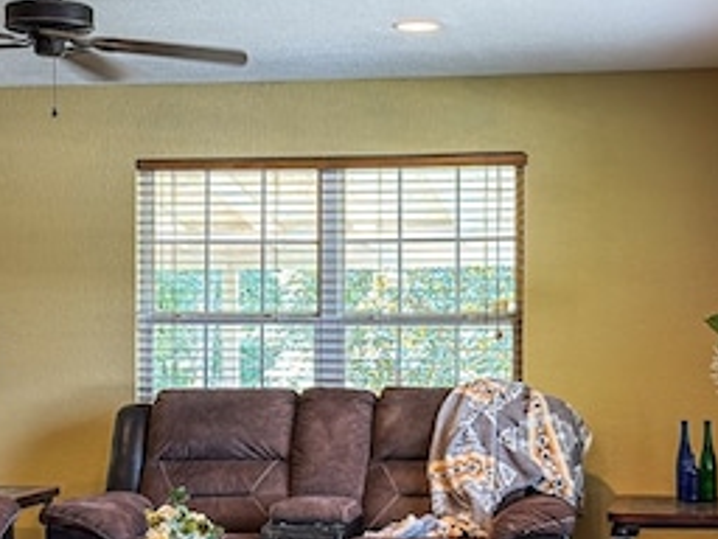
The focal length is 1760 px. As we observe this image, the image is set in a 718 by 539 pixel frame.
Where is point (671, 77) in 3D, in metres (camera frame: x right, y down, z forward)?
(1.30, -0.80, 7.47)

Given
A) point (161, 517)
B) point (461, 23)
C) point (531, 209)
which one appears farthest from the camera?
point (531, 209)

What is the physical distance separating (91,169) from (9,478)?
1.43m

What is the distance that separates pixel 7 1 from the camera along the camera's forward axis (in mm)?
5780

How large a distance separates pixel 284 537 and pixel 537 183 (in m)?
1.98

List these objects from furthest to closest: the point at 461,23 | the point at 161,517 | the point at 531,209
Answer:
the point at 531,209 > the point at 461,23 > the point at 161,517

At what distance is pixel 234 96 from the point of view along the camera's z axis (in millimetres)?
7754

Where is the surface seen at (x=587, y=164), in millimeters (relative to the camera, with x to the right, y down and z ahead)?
(959, -442, 7504)

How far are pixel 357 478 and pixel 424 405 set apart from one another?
0.41m

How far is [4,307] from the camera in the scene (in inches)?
309

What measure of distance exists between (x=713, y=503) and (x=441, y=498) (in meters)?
1.06

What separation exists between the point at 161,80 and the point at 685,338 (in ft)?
8.13

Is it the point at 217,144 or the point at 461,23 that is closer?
the point at 461,23

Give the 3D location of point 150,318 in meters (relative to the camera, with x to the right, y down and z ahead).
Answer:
(-0.93, 0.22, 7.82)

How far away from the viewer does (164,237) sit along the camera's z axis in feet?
25.6

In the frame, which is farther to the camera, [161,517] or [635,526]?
[635,526]

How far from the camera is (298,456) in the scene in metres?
7.25

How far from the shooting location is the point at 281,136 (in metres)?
7.72

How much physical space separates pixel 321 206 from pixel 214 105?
2.14 feet

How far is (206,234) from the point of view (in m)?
7.79

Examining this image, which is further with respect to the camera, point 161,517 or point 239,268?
point 239,268

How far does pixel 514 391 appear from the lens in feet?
23.3

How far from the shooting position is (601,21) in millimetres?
6255
